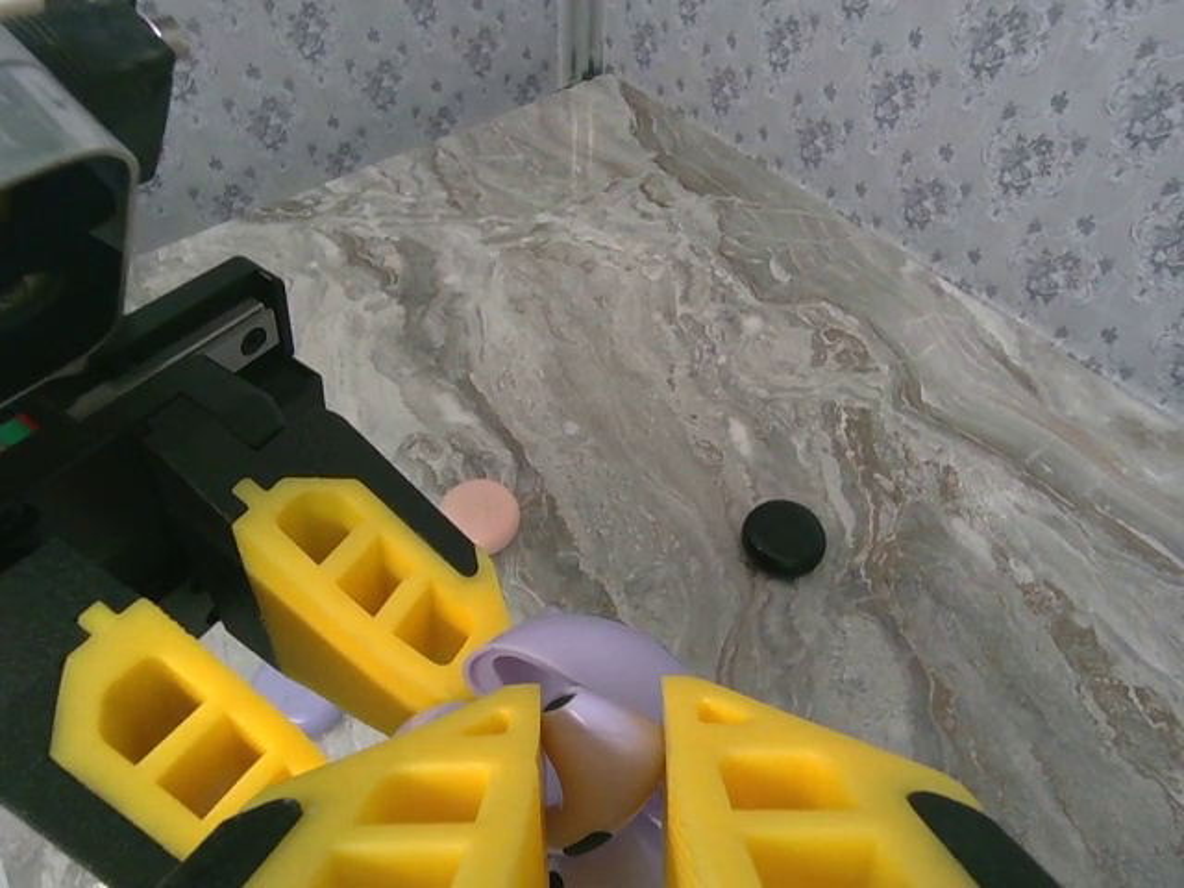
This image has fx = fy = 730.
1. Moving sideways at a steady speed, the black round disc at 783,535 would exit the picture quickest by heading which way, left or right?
right
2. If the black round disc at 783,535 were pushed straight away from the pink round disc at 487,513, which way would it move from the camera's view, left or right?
right
